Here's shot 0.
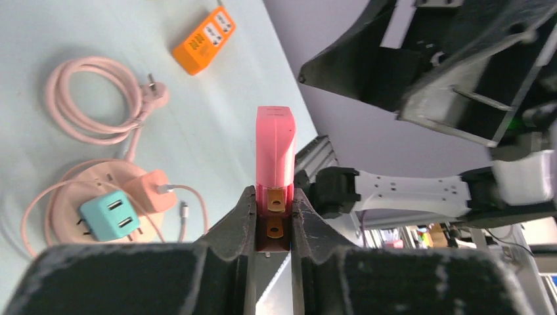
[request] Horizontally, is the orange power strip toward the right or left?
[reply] left
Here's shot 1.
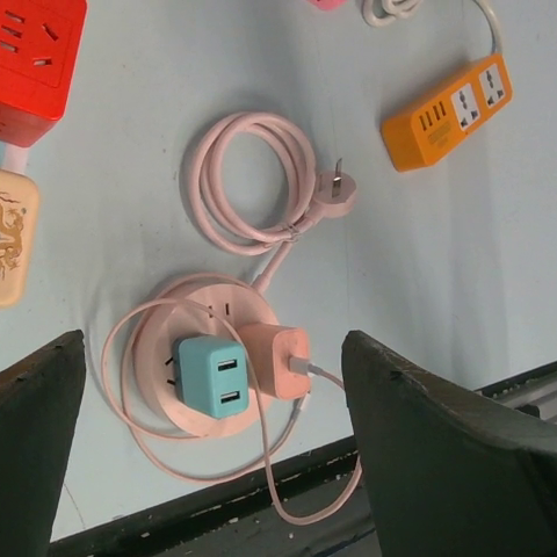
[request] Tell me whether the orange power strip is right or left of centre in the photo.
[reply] right
